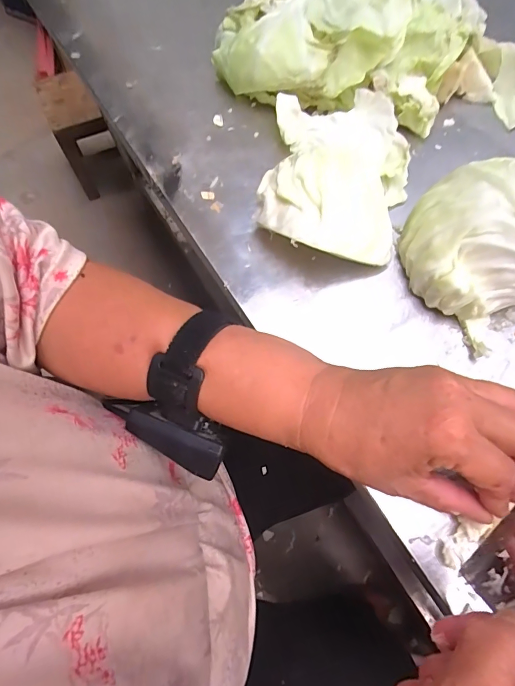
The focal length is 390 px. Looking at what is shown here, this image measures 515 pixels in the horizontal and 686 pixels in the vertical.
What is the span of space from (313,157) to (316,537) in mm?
905

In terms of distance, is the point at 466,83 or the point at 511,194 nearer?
the point at 511,194

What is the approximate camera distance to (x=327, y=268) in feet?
1.008

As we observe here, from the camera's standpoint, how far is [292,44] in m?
0.321

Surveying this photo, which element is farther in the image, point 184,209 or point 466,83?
point 466,83

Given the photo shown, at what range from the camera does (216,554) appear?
0.351 metres

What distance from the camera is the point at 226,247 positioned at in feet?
1.011

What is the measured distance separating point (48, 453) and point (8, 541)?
0.152 feet

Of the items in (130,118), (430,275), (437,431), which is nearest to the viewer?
(437,431)

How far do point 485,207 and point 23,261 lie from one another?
0.288 m

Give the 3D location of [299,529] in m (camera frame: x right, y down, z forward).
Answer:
(0.101, 0.451, 0.955)

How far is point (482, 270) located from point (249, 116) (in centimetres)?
24.1

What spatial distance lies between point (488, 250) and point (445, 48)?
23.1cm

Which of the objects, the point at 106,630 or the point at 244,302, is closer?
the point at 106,630

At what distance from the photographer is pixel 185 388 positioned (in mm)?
235

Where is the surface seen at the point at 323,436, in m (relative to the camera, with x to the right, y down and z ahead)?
(0.037, 0.052, 0.220)

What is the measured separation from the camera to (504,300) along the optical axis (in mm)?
269

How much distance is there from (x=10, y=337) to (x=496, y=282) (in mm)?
307

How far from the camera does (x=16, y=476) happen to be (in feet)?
0.583

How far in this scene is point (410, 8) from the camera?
0.337 meters

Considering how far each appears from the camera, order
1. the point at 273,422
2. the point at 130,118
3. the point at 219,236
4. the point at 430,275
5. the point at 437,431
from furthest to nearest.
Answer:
the point at 130,118
the point at 219,236
the point at 430,275
the point at 273,422
the point at 437,431

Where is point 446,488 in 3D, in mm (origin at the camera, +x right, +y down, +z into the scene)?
(105, 81, 219)

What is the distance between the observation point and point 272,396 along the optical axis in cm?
22.9
